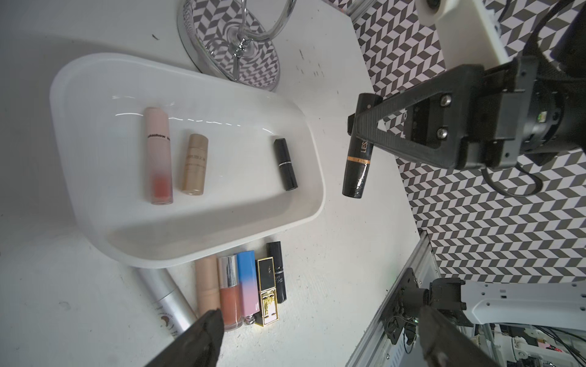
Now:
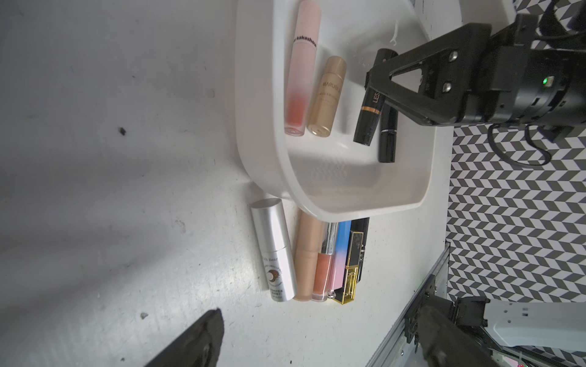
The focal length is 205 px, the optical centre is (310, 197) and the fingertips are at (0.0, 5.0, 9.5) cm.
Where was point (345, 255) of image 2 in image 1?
[254, 282]
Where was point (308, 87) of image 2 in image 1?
[167, 167]
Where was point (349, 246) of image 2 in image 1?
[257, 273]
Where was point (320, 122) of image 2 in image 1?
[190, 187]
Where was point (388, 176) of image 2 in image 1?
[296, 198]
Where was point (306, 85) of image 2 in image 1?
[165, 166]
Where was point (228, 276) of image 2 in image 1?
[125, 333]
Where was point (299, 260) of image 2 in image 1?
[201, 300]
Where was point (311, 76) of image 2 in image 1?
[168, 158]
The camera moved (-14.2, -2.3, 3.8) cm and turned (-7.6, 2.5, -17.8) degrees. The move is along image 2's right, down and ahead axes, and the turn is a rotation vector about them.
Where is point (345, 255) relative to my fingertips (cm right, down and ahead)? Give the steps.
Same point in image 1: (254, 282)
Lens distortion: small
Corrected for the turn = (254, 282) rotated by (7.6, -2.5, 17.8) degrees = (228, 231)
Parallax in x = 228 - 345 = -117 px
Pixels from centre = 228 - 310 = -82 px
Depth = (focal length · move right - pixels from centre · move ahead) / parallax = (205 · (-14.2) - (-82) · 3.8) / (-117) = (-2911 - (-311.6)) / (-117) = -2599.4 / (-117) = 22.2 cm
Right of the camera ≈ 3.7 cm
Down from the camera ≈ 5.9 cm
Offset = (right, down, depth) - fingertips = (3.7, 5.9, 22.2) - (0.0, 5.0, 9.5) = (3.7, 0.9, 12.7) cm
If I closed now, would that point be between the fingertips? no
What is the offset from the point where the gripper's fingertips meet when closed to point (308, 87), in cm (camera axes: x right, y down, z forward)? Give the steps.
Same point in image 1: (167, 167)
Lens distortion: small
Corrected for the turn = (167, 167) rotated by (7.6, -2.5, 17.8) degrees = (168, 90)
Parallax in x = 168 - 308 = -140 px
Pixels from centre = 168 - 310 = -142 px
Depth = (focal length · move right - pixels from centre · move ahead) / parallax = (205 · (-14.2) - (-142) · 3.8) / (-140) = (-2911 - (-539.6)) / (-140) = -2371.4 / (-140) = 16.9 cm
Right of the camera ≈ -0.2 cm
Down from the camera ≈ -8.5 cm
Offset = (right, down, depth) - fingertips = (-0.2, -8.5, 16.9) - (0.0, 5.0, 9.5) = (-0.2, -13.5, 7.4) cm
If I closed now, would that point be between the fingertips? no
